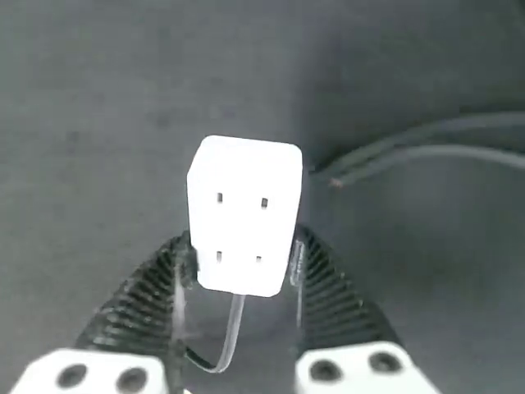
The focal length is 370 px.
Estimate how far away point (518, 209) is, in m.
0.174
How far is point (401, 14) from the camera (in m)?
0.135
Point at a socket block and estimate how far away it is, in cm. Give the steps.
Position in the image: (244, 206)
Opposite edges: (188, 210), (295, 222)
Span in the image = sqrt((295 - 188)^2 + (222 - 210)^2) = 108 px
Real span: about 3.3 cm
Depth = focal length * real span / span in the image = 370 * 3.3 / 108 = 11.3 cm
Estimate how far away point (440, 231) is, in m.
0.179
